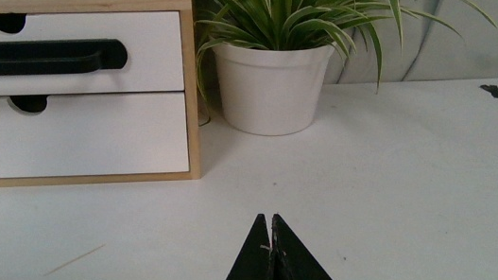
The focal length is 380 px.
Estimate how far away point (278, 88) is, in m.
0.482
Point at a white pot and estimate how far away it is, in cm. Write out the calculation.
Pixel: (270, 88)
Edges: (220, 88), (320, 90)
Size in pixels = √((320 - 220)² + (90 - 88)²) = 100 px
Actual size ≈ 13.7 cm
Distance from the camera = focal length · actual size / size in pixels = 380 · 13.7 / 100 = 52.1 cm
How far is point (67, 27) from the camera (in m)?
0.342
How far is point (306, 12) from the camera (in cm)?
42.4
